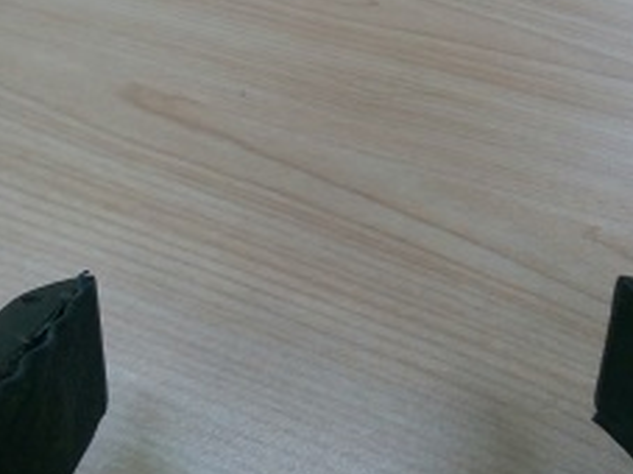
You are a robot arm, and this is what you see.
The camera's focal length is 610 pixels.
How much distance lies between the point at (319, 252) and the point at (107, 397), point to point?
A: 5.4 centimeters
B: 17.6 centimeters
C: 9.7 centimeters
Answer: A
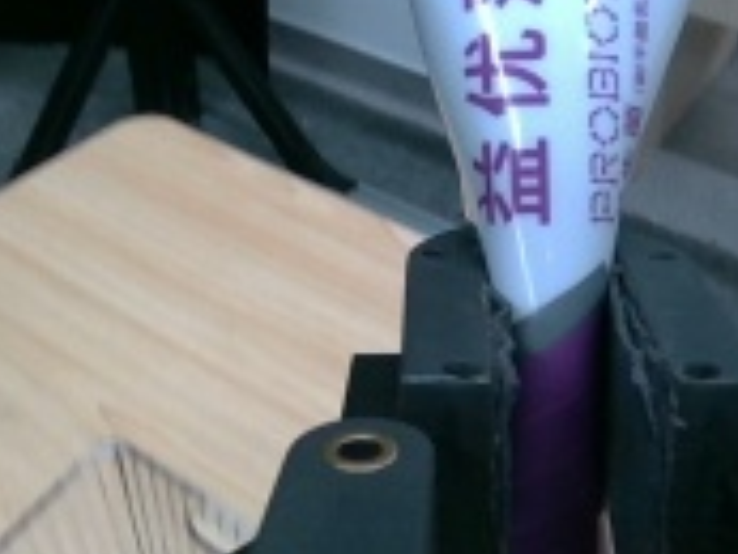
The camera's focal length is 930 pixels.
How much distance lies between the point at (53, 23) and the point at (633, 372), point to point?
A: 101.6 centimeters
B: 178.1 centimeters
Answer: B
